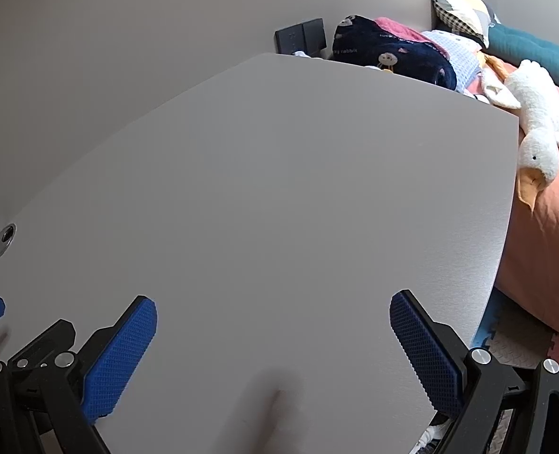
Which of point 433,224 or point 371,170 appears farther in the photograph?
point 371,170

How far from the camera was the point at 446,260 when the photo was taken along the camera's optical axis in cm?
18.2

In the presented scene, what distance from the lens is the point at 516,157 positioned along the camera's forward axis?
9.33 inches

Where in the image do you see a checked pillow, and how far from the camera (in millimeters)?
[460, 11], 1079 millimeters

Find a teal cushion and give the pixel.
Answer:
[556,68]

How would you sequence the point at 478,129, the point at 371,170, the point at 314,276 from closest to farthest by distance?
the point at 314,276, the point at 371,170, the point at 478,129

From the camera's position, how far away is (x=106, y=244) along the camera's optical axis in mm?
236

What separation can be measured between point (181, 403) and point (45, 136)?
1.273 ft

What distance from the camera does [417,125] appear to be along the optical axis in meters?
0.289

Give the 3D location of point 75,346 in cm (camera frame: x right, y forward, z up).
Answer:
(-15.6, 17.0, -9.4)

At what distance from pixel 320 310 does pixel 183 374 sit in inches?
3.74

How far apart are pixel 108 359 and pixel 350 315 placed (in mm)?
139

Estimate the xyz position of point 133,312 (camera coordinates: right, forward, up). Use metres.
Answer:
(-0.053, 0.094, -0.032)

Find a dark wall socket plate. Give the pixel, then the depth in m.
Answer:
(300, 33), 0.564 m

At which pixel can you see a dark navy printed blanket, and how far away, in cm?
[382,48], 52.5 cm

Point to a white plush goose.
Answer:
(532,124)

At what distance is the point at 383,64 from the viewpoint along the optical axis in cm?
52.3

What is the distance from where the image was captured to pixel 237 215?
0.777ft

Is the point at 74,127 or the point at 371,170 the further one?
the point at 74,127

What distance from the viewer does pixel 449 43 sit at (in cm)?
79.1

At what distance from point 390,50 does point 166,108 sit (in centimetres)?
47.8

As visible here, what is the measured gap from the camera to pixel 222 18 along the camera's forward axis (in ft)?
1.372
